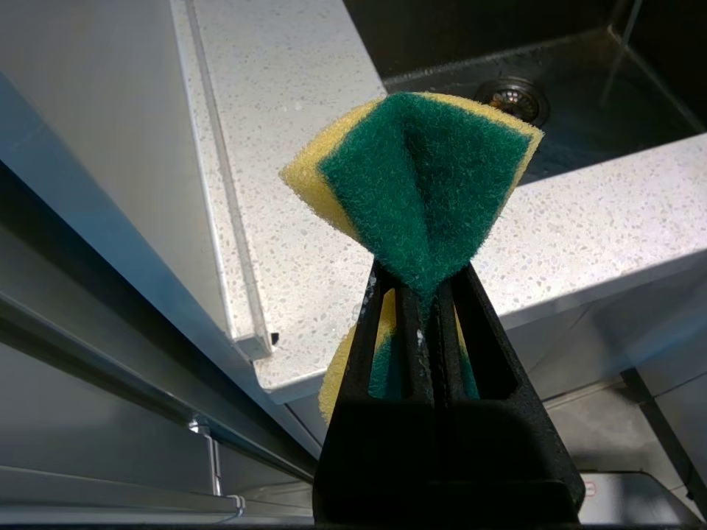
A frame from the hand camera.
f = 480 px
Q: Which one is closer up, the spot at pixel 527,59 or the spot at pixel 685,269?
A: The spot at pixel 685,269.
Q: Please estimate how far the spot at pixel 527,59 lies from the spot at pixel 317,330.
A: Estimated: 67 cm.
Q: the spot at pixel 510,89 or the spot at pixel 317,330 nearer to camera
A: The spot at pixel 317,330 is closer.
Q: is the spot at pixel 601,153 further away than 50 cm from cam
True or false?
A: True
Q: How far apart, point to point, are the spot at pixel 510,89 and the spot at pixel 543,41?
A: Around 11 cm.
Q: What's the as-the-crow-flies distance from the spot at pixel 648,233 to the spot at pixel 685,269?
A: About 4 cm.
